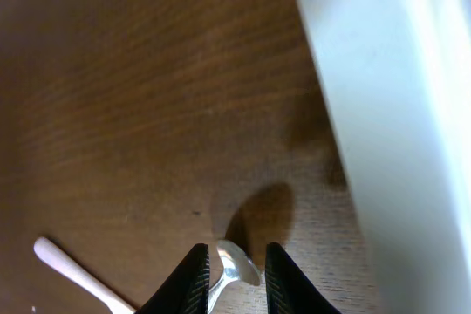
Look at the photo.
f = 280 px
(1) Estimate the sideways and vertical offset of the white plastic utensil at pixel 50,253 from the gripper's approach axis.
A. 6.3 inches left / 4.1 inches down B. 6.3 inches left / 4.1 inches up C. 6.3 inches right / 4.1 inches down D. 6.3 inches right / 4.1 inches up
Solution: A
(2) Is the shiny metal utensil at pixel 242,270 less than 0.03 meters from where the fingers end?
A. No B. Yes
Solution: A
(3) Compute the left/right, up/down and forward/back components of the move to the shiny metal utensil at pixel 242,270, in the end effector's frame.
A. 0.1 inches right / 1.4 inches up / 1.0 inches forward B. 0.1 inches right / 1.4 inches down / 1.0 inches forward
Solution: B
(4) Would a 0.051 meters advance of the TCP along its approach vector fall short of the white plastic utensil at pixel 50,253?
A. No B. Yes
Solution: B
